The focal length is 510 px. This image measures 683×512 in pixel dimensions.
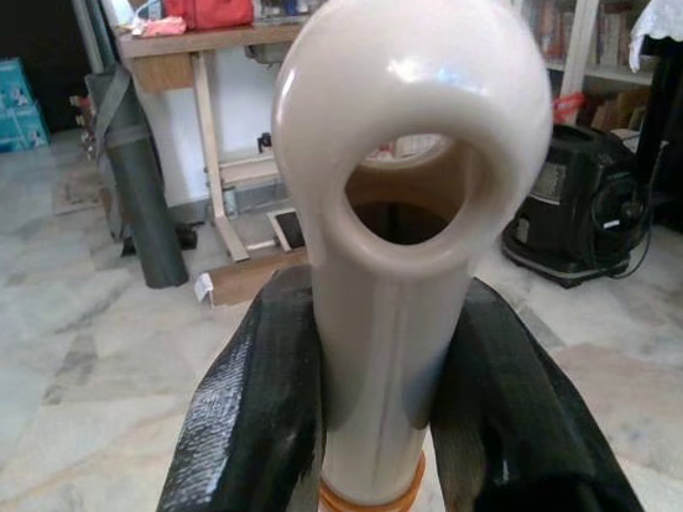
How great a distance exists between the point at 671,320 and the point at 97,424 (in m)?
1.397

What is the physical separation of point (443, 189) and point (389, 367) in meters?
0.026

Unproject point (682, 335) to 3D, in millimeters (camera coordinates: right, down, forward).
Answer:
(837, 196, 1240)

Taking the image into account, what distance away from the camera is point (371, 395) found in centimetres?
7.5

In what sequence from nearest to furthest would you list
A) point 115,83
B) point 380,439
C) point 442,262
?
1. point 442,262
2. point 380,439
3. point 115,83

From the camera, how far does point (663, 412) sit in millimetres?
1046

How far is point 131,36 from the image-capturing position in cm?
118.5

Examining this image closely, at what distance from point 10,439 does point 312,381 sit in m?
1.275

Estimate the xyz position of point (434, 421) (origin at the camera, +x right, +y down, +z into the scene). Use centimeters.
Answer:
(1.6, 2.7, 8.3)

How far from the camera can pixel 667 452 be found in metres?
0.973

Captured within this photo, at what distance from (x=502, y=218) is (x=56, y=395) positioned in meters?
1.338

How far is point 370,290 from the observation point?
0.062 meters

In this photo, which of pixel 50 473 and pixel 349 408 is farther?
pixel 50 473

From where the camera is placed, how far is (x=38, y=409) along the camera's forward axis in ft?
3.715

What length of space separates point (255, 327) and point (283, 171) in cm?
2.6

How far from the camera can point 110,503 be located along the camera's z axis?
0.936m

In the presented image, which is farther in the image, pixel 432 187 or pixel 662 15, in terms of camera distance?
pixel 662 15

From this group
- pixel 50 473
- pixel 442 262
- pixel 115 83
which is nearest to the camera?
pixel 442 262

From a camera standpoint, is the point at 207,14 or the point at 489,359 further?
the point at 207,14

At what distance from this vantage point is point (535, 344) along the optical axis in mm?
73

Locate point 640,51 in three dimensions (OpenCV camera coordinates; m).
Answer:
(0.799, -0.548, 1.341)

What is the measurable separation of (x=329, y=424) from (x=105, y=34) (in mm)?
1589

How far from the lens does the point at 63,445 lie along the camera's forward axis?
1.047 m
